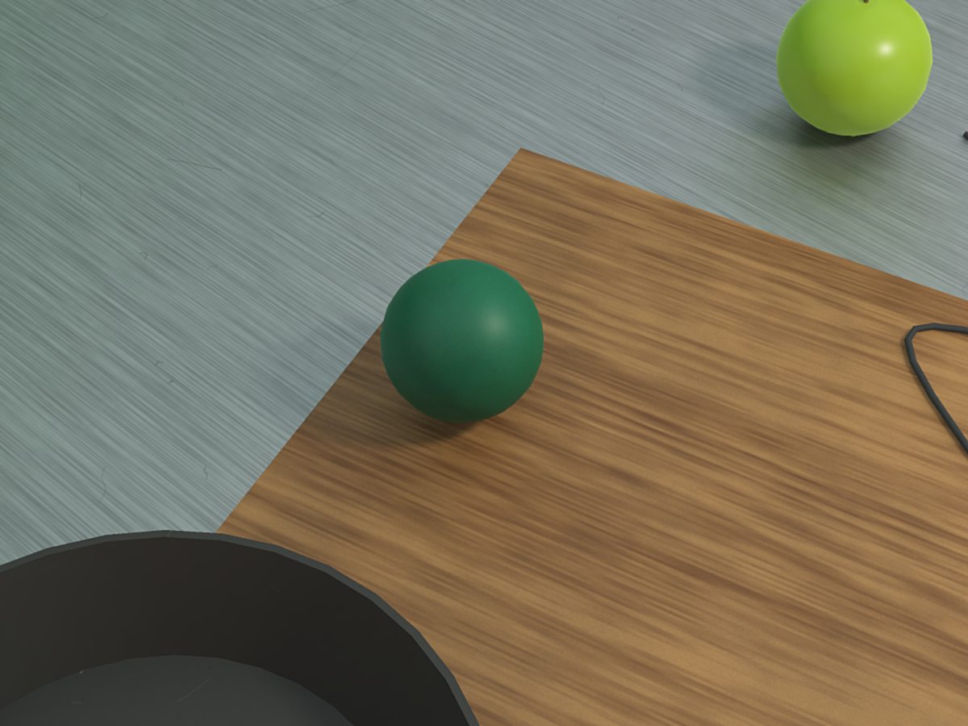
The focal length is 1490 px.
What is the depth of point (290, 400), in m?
0.63
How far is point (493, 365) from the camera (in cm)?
58.1
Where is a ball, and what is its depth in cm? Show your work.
Pixel: (461, 340)
Edge pixels: (404, 283), (519, 398)
Size in the image = √((519 − 404)² + (398 − 283)²) = 163 px
Actual size ≈ 6.5 cm
Depth = focal length × actual size ÷ size in the image = 1490 × 6.5 ÷ 163 = 59.4 cm
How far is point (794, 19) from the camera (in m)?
0.72
